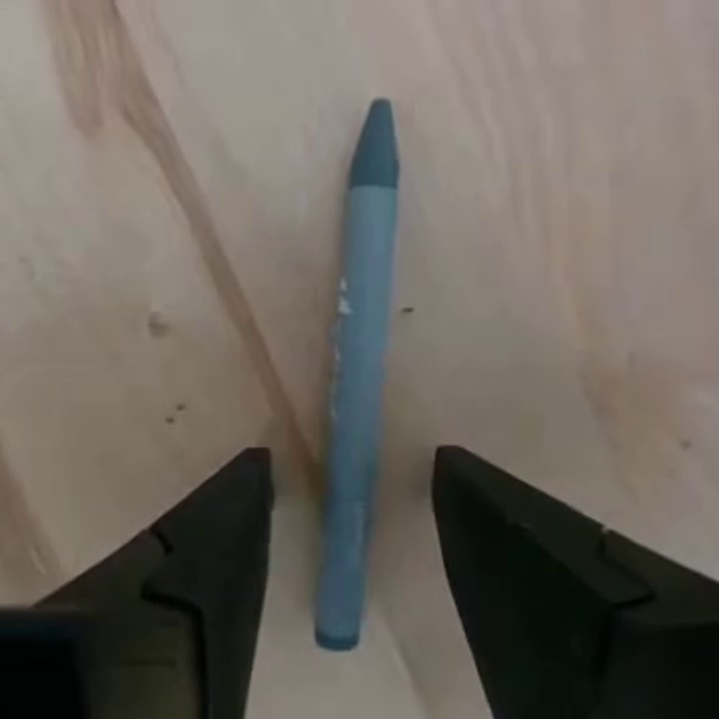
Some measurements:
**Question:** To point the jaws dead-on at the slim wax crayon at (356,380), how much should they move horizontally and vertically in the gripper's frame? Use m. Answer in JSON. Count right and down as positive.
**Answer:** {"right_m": 0.000, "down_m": -0.018}

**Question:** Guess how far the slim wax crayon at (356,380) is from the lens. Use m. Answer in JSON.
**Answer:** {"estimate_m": 0.101}

